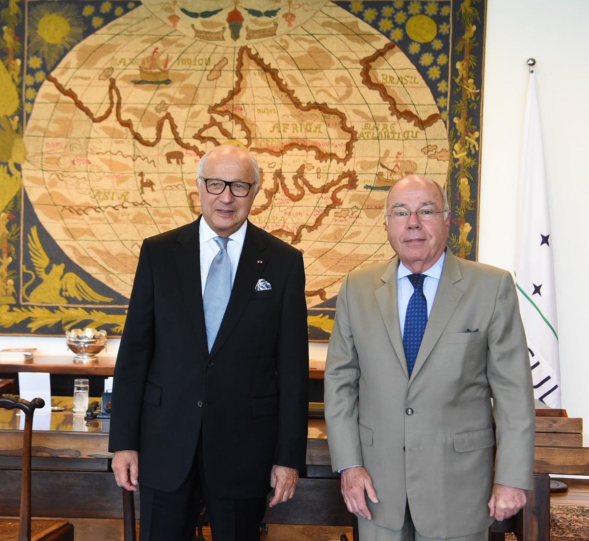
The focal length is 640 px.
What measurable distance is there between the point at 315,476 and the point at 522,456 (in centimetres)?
97

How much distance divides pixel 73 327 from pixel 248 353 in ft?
8.24

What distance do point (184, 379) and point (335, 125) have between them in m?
2.49

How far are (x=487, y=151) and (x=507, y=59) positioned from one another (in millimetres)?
585

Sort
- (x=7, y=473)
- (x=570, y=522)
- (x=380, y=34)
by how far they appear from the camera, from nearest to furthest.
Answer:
(x=7, y=473)
(x=570, y=522)
(x=380, y=34)

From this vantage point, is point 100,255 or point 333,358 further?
point 100,255

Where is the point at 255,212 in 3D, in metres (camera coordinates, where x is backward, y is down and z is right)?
(-4.04, -0.37, -0.24)

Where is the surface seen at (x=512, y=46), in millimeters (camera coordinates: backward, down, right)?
(-3961, -1391, 1354)

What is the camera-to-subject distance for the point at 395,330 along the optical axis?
1848 mm

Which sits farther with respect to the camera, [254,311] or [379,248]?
[379,248]

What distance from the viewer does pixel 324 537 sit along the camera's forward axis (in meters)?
3.50

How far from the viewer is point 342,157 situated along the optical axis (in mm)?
3992

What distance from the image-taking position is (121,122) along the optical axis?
13.3ft

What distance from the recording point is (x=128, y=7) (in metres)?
4.07

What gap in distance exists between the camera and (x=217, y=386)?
189 centimetres

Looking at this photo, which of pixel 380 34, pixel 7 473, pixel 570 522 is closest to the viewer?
pixel 7 473

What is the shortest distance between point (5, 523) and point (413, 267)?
1.88m

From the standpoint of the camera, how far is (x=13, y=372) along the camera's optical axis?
3.84 m

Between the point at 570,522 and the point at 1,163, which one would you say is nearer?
the point at 570,522

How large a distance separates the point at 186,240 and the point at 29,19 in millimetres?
2888

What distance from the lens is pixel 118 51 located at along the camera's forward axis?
406 cm

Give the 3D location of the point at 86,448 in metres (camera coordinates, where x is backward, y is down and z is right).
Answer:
(-2.40, 0.67, -0.78)

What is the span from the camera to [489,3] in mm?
3979
